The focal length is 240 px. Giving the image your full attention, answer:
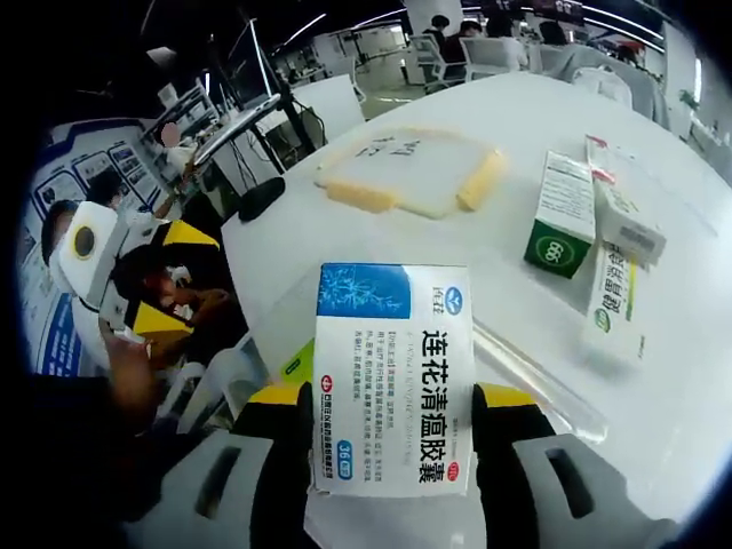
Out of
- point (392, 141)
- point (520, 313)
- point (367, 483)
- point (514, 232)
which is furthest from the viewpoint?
point (392, 141)

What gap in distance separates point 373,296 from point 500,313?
0.349 feet

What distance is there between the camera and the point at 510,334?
159 mm

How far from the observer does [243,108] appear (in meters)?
0.546

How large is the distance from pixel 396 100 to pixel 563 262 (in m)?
3.560

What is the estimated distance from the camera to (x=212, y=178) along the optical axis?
1.438 meters

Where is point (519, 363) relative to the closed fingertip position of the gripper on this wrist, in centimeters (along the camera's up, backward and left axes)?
(-0.4, -1.8, -7.9)

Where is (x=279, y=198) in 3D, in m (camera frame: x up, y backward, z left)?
(0.131, -0.350, 0.183)

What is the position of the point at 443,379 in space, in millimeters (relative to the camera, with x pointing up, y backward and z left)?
(-46, -104, -24)

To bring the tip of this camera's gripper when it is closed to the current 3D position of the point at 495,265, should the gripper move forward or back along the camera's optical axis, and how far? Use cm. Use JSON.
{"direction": "forward", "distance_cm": 6.4}

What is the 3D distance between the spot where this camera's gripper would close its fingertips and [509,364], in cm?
7.4

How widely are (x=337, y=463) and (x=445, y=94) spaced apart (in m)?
0.699

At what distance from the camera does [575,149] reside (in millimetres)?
258

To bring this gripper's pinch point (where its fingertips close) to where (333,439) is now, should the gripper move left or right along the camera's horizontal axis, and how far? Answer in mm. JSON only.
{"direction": "left", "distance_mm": 38}

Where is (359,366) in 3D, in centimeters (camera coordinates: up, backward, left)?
(-4.0, -10.5, 1.4)

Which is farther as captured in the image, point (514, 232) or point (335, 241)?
point (335, 241)

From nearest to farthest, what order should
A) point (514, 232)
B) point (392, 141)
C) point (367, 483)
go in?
point (367, 483)
point (514, 232)
point (392, 141)

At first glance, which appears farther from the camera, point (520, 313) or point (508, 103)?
point (508, 103)

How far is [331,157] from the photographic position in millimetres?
351

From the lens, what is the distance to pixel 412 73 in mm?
2843

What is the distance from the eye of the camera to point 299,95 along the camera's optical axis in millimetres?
1244

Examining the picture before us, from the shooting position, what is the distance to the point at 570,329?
145 millimetres

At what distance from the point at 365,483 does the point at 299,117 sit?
871 millimetres

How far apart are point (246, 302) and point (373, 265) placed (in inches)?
8.00

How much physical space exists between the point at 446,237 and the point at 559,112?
18.60 inches

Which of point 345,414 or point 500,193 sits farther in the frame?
point 500,193

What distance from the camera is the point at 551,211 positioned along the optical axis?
147 mm
